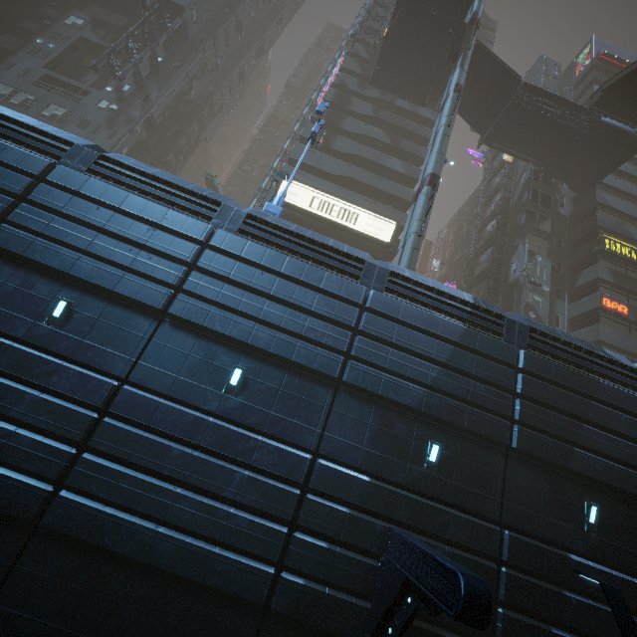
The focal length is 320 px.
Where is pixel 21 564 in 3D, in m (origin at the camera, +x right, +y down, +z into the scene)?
(-7.01, 5.82, 7.52)

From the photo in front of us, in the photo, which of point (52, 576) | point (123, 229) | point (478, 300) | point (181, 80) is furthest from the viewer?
point (181, 80)

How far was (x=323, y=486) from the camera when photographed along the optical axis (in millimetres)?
9008

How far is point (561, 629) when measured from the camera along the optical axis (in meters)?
8.89

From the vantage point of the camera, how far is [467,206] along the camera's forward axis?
46.7 m

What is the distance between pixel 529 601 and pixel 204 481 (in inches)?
377

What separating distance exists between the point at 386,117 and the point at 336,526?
3615 centimetres

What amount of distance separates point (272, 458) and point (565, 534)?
941cm

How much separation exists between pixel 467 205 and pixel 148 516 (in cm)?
5132

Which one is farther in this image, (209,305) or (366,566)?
(209,305)

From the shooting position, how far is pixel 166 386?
9.45 m

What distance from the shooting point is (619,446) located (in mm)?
11016

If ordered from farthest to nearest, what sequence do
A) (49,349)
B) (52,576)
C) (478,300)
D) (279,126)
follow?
(279,126) > (478,300) > (49,349) > (52,576)

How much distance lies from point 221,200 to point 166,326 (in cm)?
559

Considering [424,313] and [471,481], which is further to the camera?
[424,313]

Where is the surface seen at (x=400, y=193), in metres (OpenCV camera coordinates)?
(7.55, -11.48, 29.28)

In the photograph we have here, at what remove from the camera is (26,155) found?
1115cm

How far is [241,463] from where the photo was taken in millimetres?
8930

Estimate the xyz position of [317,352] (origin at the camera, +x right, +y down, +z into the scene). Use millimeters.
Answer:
(-49, 1119, 10375)

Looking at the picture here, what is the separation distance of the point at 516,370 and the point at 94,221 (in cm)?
1566

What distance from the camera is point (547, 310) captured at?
87.7 ft

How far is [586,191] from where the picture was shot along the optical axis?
103ft
